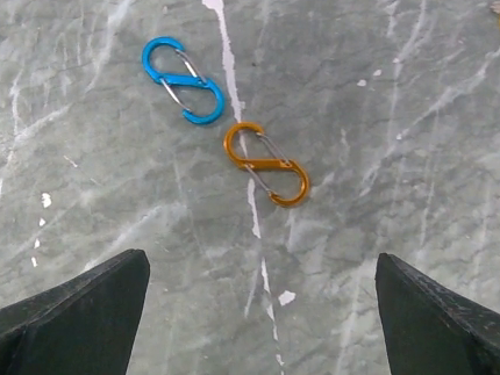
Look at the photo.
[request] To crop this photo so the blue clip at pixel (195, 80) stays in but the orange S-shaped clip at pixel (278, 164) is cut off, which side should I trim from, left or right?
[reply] right
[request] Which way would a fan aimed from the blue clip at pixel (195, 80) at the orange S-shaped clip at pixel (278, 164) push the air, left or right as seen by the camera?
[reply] right
